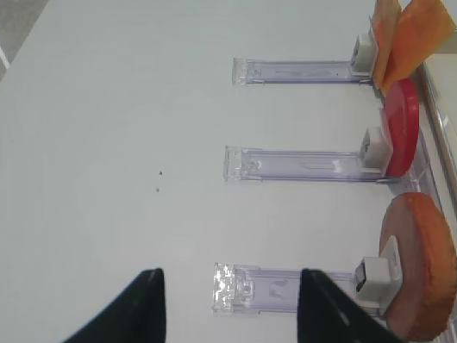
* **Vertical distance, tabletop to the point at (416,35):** 2.4 in
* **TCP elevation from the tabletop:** 8.0 in
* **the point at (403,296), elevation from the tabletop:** 2.1 in
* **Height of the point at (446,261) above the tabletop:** 3.8 in
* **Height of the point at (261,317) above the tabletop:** 0.0 in
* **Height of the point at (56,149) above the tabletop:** 0.0 in
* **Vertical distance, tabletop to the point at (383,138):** 1.8 in
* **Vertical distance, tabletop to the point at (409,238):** 3.2 in
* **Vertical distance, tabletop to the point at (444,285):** 3.5 in
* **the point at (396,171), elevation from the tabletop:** 1.1 in
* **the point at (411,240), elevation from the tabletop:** 3.3 in
